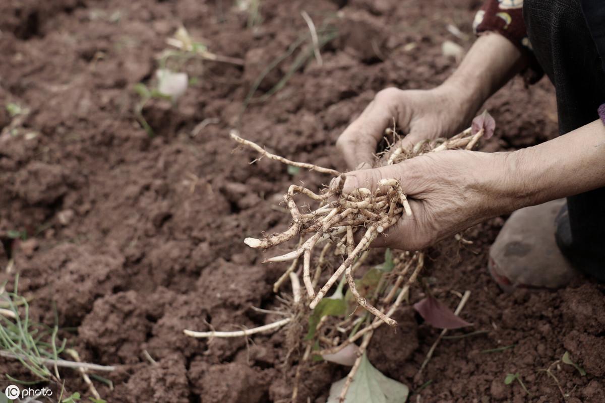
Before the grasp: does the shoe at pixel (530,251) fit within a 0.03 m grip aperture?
no
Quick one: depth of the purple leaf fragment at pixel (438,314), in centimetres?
75.9 cm
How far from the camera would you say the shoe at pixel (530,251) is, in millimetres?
811 mm
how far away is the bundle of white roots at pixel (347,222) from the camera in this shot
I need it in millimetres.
671 mm
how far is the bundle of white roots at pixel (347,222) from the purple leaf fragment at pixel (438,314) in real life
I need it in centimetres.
15.1 cm
